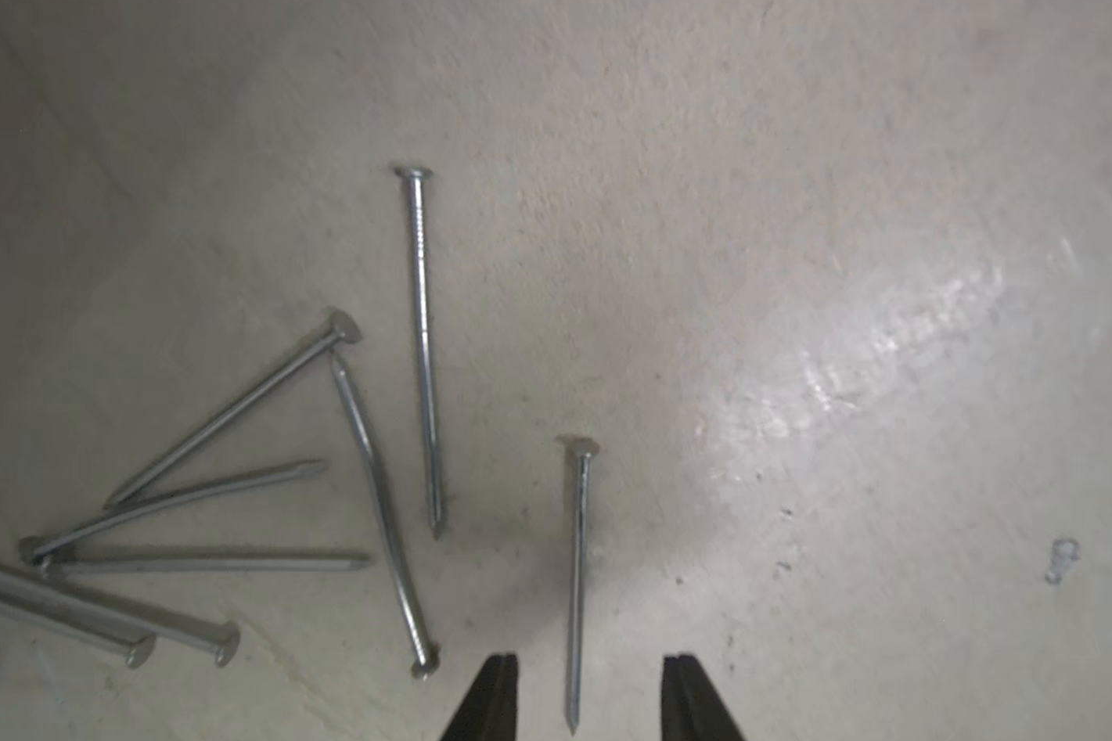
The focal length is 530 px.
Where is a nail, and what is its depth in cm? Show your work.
Position in the image: (423, 646)
Endpoints: (346, 366), (428, 674)
Size in pixels = sqrt((428 - 346)^2 + (674 - 366)^2) = 319 px
Real size ≈ 7.2 cm
Depth = focal length * real size / size in pixels = 530 * 7.2 / 319 = 12.0 cm
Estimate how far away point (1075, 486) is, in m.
0.115
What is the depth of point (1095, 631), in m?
0.124
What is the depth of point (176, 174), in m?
0.101
